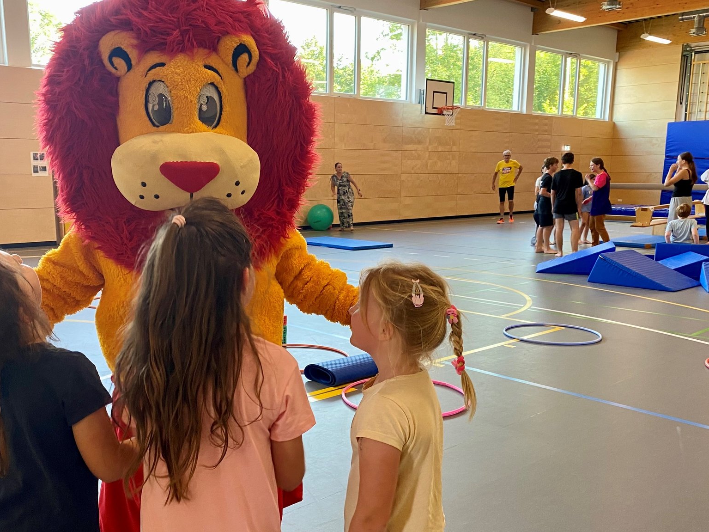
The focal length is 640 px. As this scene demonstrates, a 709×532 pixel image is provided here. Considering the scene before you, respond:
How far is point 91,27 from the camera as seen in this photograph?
6.13 ft

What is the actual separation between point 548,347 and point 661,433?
5.46 feet

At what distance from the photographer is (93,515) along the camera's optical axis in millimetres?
1468

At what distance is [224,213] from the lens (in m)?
1.35

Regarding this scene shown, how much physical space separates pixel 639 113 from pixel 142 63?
22.7 meters

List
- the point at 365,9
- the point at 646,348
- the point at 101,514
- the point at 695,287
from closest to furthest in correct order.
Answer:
the point at 101,514 → the point at 646,348 → the point at 695,287 → the point at 365,9

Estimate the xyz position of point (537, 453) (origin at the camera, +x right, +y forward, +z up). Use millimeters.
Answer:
(877, 3167, -901)

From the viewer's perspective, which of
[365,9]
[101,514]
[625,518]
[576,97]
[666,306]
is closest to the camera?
[101,514]

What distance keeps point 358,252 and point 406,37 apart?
7722 mm

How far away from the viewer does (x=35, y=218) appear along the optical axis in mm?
10544

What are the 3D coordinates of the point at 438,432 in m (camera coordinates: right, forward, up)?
(0.20, 1.54, -0.39)

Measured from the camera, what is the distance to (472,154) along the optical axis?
18.1m

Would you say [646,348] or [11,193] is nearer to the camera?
[646,348]

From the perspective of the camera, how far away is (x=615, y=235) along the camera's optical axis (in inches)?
558

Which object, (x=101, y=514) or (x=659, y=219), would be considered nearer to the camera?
(x=101, y=514)

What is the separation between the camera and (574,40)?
2032 cm

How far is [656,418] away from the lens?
3.68 metres

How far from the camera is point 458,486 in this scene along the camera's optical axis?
2.81 m

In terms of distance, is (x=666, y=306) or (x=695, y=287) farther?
(x=695, y=287)

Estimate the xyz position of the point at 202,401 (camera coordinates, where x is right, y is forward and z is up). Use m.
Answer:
(-0.30, 1.26, -0.27)

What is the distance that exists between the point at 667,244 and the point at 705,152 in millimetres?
12058

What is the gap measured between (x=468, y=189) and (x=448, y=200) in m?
0.88

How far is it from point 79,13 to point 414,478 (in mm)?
1643
